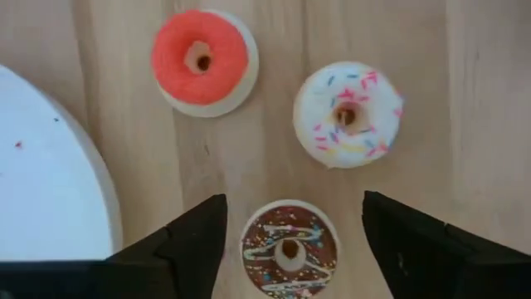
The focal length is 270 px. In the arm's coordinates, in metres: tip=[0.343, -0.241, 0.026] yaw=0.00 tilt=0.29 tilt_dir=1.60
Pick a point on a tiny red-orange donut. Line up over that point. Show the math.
Tiny red-orange donut: pixel (194, 26)
Where the gripper would land: (288, 186)
Gap right in the picture ~ -0.042 m
Gap up in the picture ~ 0.074 m
Picture right, in the arm's axes = (cos(yaw), sin(yaw)) = (cos(0.00), sin(0.00)) = (1.000, 0.000)
Picture up, in the arm's axes = (-sin(yaw), cos(yaw)) = (0.000, 1.000)
Move = gap right * picture right + gap up * picture up = -0.042 * (1.000, 0.000) + 0.074 * (0.000, 1.000) = (-0.042, 0.074) m
Target = tip + move = (0.343, -0.241) + (-0.042, 0.074) = (0.301, -0.167) m
Length of the move = sqrt((-0.042)**2 + 0.074**2) = 0.085 m
Lined up already (within 0.02 m)? 0.085 >= 0.02, so no
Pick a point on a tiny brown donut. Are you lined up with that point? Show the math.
Tiny brown donut: pixel (290, 243)
Where the gripper would land: (288, 186)
Gap right in the picture ~ 0.000 m
Gap up in the picture ~ -0.024 m
Picture right, in the arm's axes = (cos(yaw), sin(yaw)) = (cos(0.00), sin(0.00)) = (1.000, 0.000)
Picture up, in the arm's axes = (-sin(yaw), cos(yaw)) = (0.000, 1.000)
Move = gap right * picture right + gap up * picture up = 0.000 * (1.000, 0.000) + (-0.024) * (0.000, 1.000) = (0.000, -0.024) m
Target = tip + move = (0.343, -0.241) + (0.000, -0.024) = (0.343, -0.265) m
Length of the move = sqrt(0.000**2 + (-0.024)**2) = 0.024 m
Lined up (within 0.02 m)? 0.024 >= 0.02, so no
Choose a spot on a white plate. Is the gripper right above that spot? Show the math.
White plate: pixel (60, 211)
Where the gripper would land: (288, 186)
Gap right in the picture ~ -0.121 m
Gap up in the picture ~ -0.013 m
Picture right, in the arm's axes = (cos(yaw), sin(yaw)) = (cos(0.00), sin(0.00)) = (1.000, 0.000)
Picture up, in the arm's axes = (-sin(yaw), cos(yaw)) = (0.000, 1.000)
Move = gap right * picture right + gap up * picture up = -0.121 * (1.000, 0.000) + (-0.013) * (0.000, 1.000) = (-0.121, -0.013) m
Target = tip + move = (0.343, -0.241) + (-0.121, -0.013) = (0.222, -0.254) m
Length of the move = sqrt((-0.121)**2 + (-0.013)**2) = 0.122 m
Lined up (within 0.02 m)? 0.122 >= 0.02, so no
